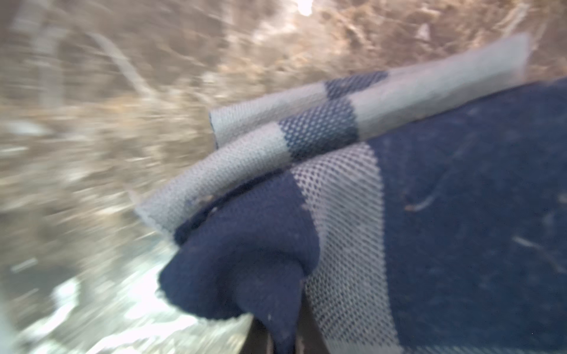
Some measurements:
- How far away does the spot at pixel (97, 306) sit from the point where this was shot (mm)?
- About 106 millimeters.
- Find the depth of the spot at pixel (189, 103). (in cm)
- Approximately 10.1 centimeters.
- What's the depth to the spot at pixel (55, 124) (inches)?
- About 3.8 inches from the camera.
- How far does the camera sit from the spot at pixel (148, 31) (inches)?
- Roughly 3.8 inches from the viewpoint.
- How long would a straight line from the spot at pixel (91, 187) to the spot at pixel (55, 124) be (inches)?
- They're about 1.3 inches apart.
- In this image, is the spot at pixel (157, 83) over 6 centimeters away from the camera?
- Yes
